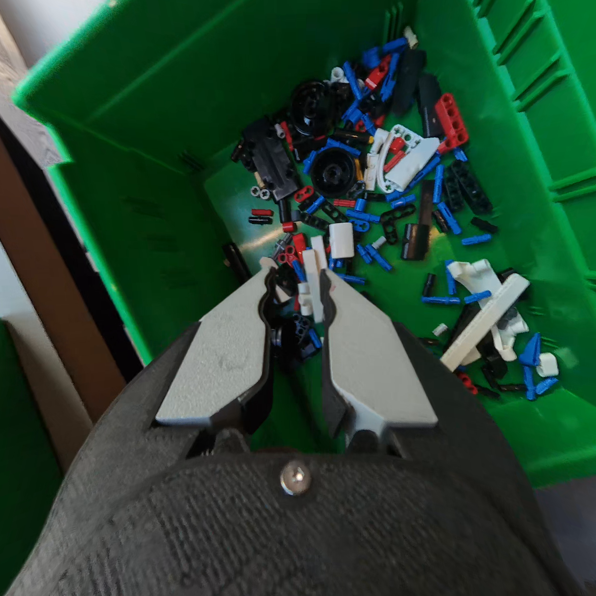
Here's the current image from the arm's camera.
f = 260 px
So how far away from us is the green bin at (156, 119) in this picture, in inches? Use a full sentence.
Along the camera's viewing axis, the green bin at (156, 119) is 6.0 inches out.

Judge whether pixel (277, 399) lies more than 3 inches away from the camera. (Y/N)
Y

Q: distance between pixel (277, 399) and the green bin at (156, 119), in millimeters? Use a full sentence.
Going straight from pixel (277, 399) to the green bin at (156, 119) covers 198 millimeters.

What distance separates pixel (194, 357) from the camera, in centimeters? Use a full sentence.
Pixel (194, 357) appears at a camera distance of 8.0 centimeters.

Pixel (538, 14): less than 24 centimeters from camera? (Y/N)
Y

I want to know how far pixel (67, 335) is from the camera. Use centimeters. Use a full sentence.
The estimated depth of pixel (67, 335) from the camera is 17.6 centimeters.

